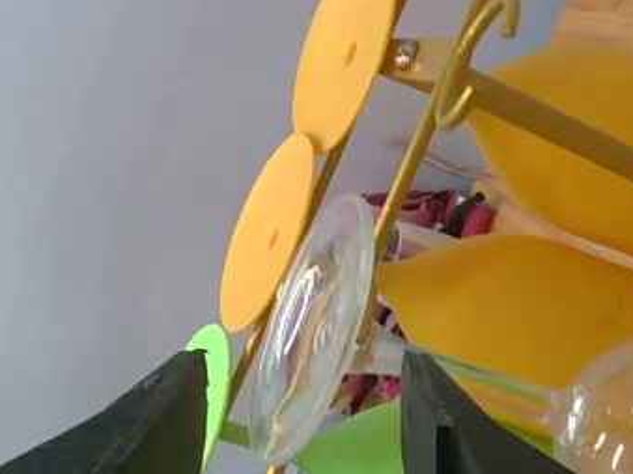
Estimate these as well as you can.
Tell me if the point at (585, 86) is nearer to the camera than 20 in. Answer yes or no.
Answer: yes
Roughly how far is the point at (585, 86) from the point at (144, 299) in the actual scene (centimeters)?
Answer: 69.0 cm
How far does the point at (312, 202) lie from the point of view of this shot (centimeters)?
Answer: 26.7 cm
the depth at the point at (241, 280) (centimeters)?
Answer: 30.5 cm
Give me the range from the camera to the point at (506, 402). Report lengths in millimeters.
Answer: 224 mm
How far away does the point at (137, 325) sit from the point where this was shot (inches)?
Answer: 35.8 in
